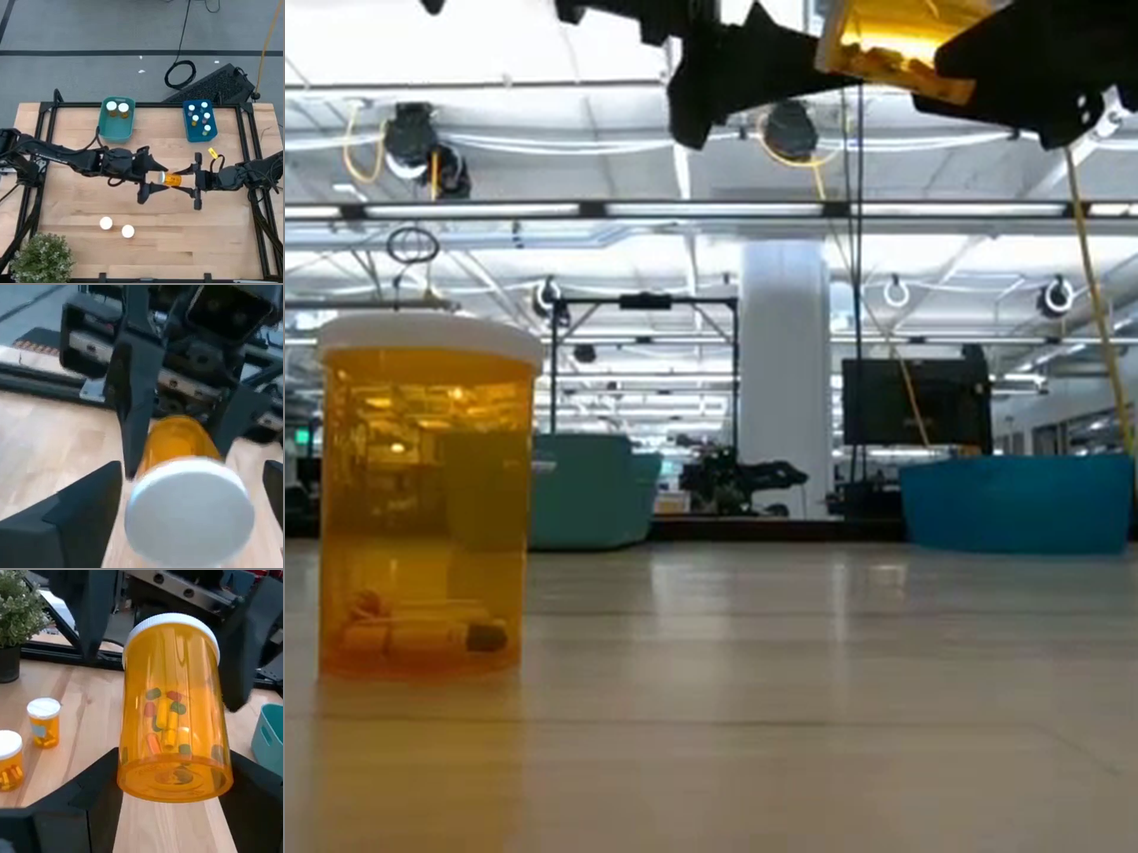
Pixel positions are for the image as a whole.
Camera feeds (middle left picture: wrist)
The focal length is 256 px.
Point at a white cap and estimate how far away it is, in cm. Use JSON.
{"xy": [188, 509], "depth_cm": 8.3}
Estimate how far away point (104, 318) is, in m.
0.15
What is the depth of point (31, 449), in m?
0.39
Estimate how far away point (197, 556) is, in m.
0.09
